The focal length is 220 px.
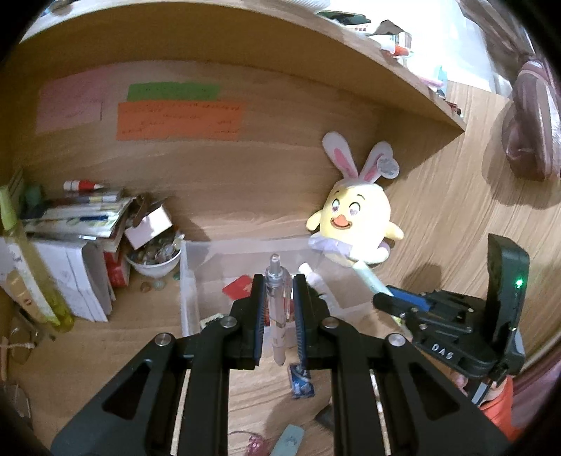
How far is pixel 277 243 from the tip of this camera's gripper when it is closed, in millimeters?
225

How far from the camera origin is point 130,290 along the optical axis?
0.277 metres

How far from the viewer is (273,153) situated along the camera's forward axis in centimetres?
38.3

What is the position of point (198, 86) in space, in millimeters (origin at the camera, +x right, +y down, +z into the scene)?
(-125, -216, 263)

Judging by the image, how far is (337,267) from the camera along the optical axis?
0.365 metres

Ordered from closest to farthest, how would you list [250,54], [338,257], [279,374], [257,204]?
[250,54]
[279,374]
[338,257]
[257,204]

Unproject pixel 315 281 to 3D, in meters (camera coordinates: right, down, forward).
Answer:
(0.062, 0.097, 0.374)

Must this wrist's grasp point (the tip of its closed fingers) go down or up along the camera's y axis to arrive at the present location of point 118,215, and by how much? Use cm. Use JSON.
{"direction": "up", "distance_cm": 4.9}

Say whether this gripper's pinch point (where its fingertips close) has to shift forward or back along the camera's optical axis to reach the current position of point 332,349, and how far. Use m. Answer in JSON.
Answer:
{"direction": "back", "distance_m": 0.066}

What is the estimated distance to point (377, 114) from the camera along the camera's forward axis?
1.375ft

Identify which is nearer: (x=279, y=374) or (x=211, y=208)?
(x=279, y=374)

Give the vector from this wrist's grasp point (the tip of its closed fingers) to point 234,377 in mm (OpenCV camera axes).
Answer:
(-56, 150, 81)

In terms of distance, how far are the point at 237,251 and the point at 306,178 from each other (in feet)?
0.713

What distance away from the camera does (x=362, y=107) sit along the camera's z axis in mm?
397

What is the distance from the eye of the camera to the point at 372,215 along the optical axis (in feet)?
1.234

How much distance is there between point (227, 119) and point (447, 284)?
0.499m

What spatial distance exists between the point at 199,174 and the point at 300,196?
22.0cm

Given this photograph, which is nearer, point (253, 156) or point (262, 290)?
point (262, 290)

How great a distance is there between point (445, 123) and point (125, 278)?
0.607 metres

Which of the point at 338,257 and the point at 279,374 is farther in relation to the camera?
the point at 338,257

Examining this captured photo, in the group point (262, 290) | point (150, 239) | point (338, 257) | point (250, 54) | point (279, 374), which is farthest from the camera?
point (338, 257)

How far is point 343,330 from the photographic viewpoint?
69 mm

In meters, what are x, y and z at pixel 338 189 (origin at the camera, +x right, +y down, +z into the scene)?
(0.117, -0.074, 0.420)

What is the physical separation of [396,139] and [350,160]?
0.125m

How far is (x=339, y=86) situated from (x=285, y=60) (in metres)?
0.158

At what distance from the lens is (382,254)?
377 millimetres

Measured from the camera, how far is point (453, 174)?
11.45 inches
